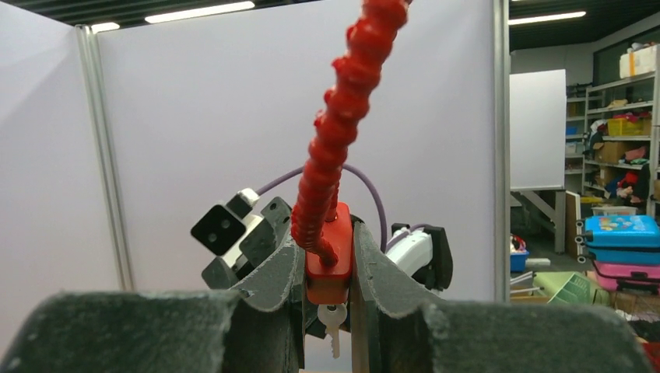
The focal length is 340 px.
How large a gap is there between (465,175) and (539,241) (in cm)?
392.8

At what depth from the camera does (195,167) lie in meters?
0.897

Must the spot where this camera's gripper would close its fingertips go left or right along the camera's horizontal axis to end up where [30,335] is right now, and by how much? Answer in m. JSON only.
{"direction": "left", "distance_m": 0.028}

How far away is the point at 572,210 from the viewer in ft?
11.433

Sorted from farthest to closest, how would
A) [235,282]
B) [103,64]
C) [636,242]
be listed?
[636,242]
[103,64]
[235,282]

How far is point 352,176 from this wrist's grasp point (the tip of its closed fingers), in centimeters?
68.4

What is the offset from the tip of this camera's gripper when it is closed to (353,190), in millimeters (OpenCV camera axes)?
(45, -15, 685)

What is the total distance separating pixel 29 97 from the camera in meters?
0.737

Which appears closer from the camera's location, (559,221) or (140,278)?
(140,278)

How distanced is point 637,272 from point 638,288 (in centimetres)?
11.6

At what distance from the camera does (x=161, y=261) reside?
37.50 inches

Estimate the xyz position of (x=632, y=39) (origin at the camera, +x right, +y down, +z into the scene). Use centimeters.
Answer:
(425.6, -216.9, 478.8)

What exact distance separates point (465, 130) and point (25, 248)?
3.287 feet

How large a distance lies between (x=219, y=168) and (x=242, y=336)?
90.5cm

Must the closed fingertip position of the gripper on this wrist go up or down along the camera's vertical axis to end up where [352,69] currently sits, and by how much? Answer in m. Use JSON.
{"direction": "up", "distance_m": 0.039}

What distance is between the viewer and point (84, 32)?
854 mm

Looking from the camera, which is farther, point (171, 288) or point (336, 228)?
point (171, 288)

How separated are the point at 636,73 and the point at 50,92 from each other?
594.4 centimetres

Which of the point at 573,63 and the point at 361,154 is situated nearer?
the point at 361,154

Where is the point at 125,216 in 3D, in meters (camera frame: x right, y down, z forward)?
(-0.596, 0.075, 0.946)

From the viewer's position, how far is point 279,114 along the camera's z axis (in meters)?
0.844

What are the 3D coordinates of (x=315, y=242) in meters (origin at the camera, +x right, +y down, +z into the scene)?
(-0.006, 0.015, 0.096)

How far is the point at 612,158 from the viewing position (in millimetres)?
4736

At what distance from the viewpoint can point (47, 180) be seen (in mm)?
763

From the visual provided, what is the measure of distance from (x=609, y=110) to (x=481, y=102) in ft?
18.390

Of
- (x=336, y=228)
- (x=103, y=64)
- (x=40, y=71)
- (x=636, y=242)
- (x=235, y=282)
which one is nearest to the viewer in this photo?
(x=336, y=228)

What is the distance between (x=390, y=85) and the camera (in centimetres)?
79.1
